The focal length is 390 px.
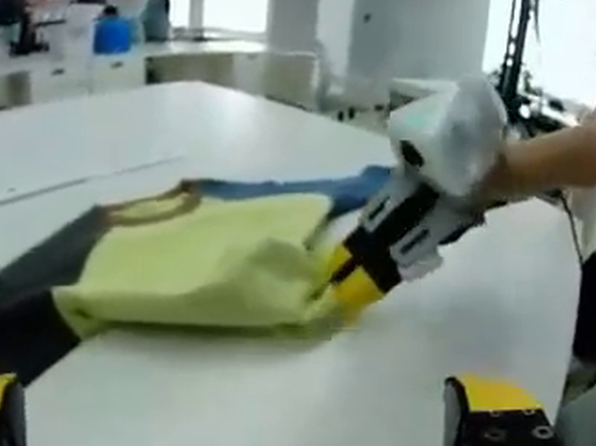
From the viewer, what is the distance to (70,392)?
0.638ft

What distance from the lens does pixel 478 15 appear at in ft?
11.700

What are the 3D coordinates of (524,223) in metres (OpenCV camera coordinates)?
(0.354, 0.000, 0.528)

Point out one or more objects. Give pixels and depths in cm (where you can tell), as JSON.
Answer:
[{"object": "thin pale strip", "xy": [90, 177], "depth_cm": 46.6}, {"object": "yellow garment", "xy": [186, 268], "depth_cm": 31.7}, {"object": "blue sleeve", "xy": [310, 190]}]

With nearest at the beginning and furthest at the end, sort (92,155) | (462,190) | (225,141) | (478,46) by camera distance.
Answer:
(462,190)
(92,155)
(225,141)
(478,46)

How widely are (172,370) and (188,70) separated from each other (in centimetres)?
297.5

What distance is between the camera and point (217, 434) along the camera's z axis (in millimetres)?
195

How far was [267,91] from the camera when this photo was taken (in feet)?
10.501

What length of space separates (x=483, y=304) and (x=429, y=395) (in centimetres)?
13.8

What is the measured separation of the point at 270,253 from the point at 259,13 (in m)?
5.270

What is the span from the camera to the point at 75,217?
373 millimetres

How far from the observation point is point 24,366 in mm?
195

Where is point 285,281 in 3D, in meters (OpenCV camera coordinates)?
(-0.009, 0.042, 0.275)

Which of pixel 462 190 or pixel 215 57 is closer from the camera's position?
pixel 462 190

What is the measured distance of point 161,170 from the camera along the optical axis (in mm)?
521

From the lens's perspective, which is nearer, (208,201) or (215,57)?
(208,201)

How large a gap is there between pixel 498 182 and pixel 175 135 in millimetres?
554

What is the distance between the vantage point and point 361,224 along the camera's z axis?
31.1 cm
